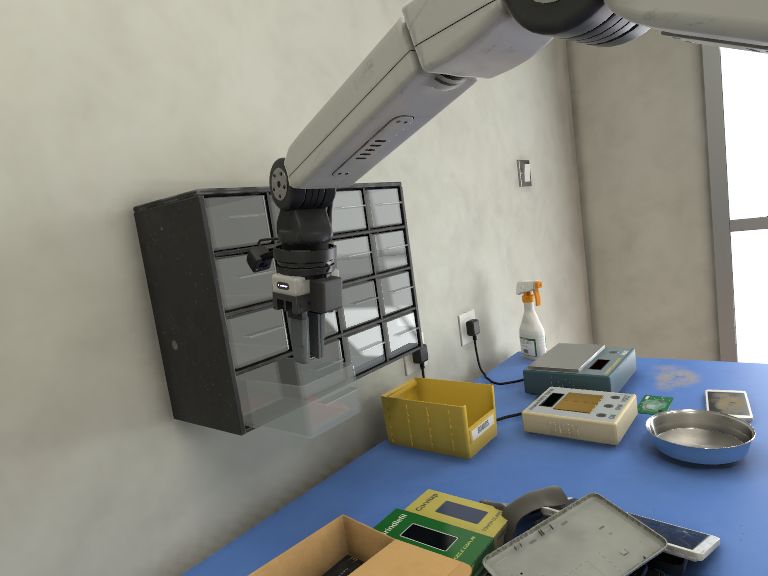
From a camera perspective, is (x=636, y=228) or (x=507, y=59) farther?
(x=636, y=228)

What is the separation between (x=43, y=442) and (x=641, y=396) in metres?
1.057

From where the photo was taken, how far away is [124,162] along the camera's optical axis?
68.4cm

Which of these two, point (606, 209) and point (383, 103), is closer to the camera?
point (383, 103)

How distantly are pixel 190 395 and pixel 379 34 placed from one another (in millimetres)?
856

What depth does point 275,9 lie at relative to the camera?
0.893 meters

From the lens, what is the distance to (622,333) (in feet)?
6.925

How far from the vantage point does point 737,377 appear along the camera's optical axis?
3.644 ft

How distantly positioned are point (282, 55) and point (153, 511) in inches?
29.69

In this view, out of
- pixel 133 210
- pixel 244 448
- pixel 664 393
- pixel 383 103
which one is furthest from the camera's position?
pixel 664 393

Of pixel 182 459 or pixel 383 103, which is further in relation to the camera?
pixel 182 459

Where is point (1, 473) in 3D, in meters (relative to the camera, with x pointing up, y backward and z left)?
(-0.206, -0.569, 0.424)

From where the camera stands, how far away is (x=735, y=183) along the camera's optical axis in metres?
1.777

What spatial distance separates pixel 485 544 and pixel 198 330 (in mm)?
437

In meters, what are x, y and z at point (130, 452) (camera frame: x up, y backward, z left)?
(-0.218, -0.678, 0.335)

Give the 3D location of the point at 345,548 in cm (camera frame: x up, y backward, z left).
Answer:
(-34.3, -67.6, 5.1)

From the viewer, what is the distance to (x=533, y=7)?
27.7cm

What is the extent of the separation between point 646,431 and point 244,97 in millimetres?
905

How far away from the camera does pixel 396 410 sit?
0.988m

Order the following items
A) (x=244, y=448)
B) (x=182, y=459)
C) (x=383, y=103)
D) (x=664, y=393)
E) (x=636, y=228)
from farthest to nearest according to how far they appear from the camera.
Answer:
1. (x=636, y=228)
2. (x=664, y=393)
3. (x=244, y=448)
4. (x=182, y=459)
5. (x=383, y=103)

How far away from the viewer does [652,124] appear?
1.910 meters

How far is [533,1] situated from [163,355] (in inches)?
24.84

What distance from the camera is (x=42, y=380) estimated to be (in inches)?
23.71
